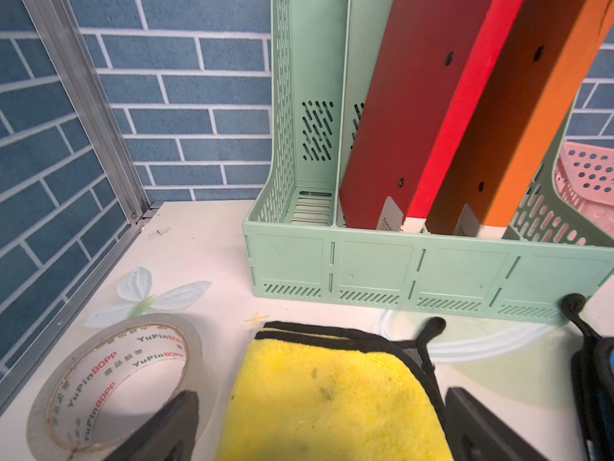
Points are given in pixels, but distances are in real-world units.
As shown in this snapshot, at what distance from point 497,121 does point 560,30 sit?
59 millimetres

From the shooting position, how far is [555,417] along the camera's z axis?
6.94 inches

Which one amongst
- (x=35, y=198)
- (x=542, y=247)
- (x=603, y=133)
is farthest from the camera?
(x=603, y=133)

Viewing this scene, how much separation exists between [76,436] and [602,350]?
390 millimetres

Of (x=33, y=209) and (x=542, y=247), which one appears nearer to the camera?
(x=542, y=247)

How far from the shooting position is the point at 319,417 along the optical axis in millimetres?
163

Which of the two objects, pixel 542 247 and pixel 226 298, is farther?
pixel 226 298

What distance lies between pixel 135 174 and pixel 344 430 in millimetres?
490

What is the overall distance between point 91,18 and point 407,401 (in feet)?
1.770

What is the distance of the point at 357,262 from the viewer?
0.781 feet

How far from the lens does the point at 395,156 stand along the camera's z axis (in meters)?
0.251

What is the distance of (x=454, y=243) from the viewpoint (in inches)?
8.35

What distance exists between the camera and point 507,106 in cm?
19.0

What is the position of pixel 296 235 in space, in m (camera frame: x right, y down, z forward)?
(-0.009, 0.005, 0.232)

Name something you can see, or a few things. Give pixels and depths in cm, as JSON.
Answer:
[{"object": "green file rack", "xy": [439, 271], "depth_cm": 22.9}, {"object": "tape roll", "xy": [113, 383], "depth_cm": 20.6}]

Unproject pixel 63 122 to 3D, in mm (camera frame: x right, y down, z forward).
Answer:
(-315, -131, 363)

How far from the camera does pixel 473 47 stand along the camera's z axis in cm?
15.5

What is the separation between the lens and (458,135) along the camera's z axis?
0.182 meters
